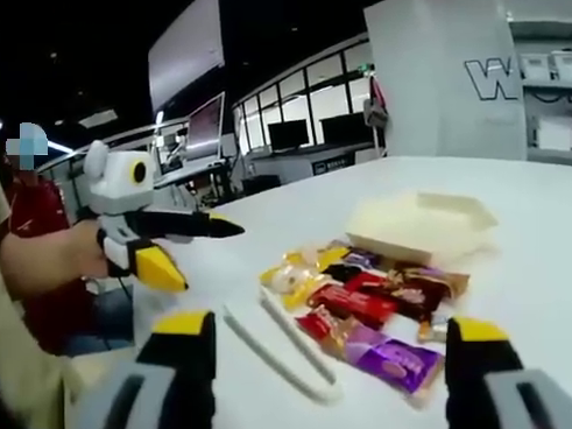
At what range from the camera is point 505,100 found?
1.444 meters

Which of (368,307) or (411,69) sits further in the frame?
(411,69)

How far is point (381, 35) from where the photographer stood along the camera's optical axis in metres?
2.050

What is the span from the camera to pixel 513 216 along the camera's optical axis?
0.268 meters

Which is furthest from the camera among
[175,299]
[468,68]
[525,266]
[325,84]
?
[325,84]

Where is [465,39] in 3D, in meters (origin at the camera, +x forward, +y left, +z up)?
(1.473, -1.707, 1.795)

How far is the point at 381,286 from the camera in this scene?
0.681ft

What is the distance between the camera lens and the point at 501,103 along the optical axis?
1483mm

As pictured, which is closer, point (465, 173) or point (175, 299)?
point (175, 299)

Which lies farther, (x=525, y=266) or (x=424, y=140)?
(x=424, y=140)

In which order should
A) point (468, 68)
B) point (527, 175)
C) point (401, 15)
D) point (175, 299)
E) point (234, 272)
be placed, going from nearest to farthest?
point (175, 299) < point (234, 272) < point (527, 175) < point (468, 68) < point (401, 15)

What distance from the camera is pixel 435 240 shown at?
0.893 feet

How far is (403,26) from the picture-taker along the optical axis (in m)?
1.816

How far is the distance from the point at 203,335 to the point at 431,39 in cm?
284.0

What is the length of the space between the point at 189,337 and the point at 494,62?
9.294 ft

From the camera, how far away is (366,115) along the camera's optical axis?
2.503m

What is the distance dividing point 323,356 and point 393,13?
3.052 metres

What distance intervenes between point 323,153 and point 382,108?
2.820 ft

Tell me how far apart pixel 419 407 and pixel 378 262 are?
0.184 m

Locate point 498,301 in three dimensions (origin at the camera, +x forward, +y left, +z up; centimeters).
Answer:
(14.5, -18.1, -8.1)

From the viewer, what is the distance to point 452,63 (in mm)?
1675

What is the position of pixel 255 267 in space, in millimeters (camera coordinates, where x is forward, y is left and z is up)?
(327, 42, -72)

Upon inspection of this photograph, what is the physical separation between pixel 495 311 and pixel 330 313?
0.483 ft
